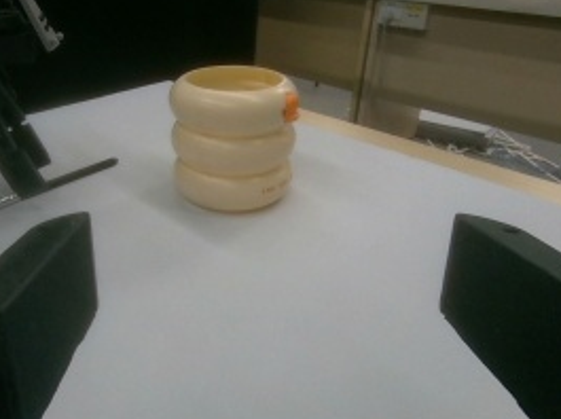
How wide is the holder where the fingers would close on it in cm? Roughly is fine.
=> 10 cm
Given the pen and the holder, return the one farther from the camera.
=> The pen
